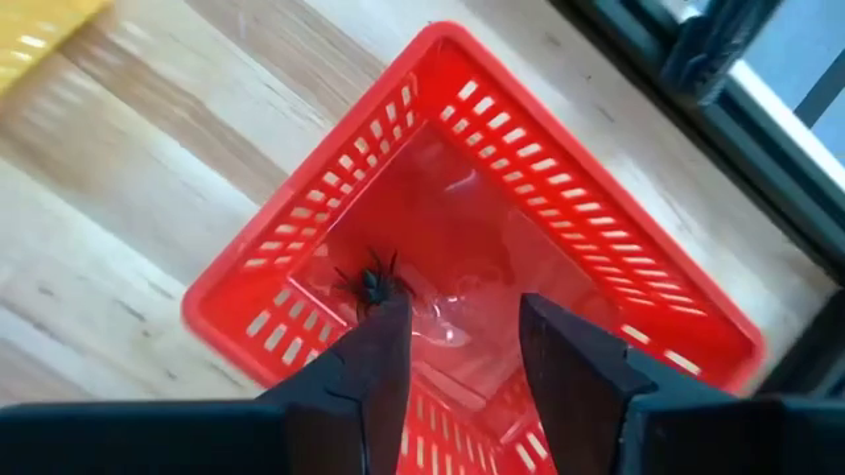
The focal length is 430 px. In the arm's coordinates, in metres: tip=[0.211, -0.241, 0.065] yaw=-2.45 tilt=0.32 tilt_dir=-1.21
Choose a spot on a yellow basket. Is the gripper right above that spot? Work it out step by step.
Yellow basket: at (40, 21)
Spot straight below the gripper: (438, 272)
Offset right in the image ≈ -0.143 m
Offset up in the image ≈ 0.092 m
Image right, in the arm's axes = (cos(yaw), sin(yaw)) = (cos(-2.45), sin(-2.45)) = (-0.770, -0.638)
Image up, in the arm's axes = (-sin(yaw), cos(yaw)) = (0.638, -0.770)
Move = offset right × image right + offset up × image up = -0.143 × (-0.770, -0.638) + 0.092 × (0.638, -0.770) = (0.169, 0.020) m
New position = tip + move = (0.211, -0.241) + (0.169, 0.020) = (0.380, -0.221) m
Length of the move = √(0.169² + 0.020²) = 0.170 m
Lined up (within 0.02 m)? 0.170 ≥ 0.02, so no
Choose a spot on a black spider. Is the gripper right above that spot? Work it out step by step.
Black spider: at (376, 284)
Spot straight below the gripper: (438, 272)
Offset right in the image ≈ -0.026 m
Offset up in the image ≈ -0.005 m
Image right, in the arm's axes = (cos(yaw), sin(yaw)) = (cos(-2.45), sin(-2.45)) = (-0.770, -0.638)
Image up, in the arm's axes = (-sin(yaw), cos(yaw)) = (0.638, -0.770)
Move = offset right × image right + offset up × image up = -0.026 × (-0.770, -0.638) + (-0.005) × (0.638, -0.770) = (0.017, 0.020) m
New position = tip + move = (0.211, -0.241) + (0.017, 0.020) = (0.228, -0.221) m
Length of the move = √(0.017² + 0.020²) = 0.026 m
Lined up (within 0.02 m)? 0.026 ≥ 0.02, so no
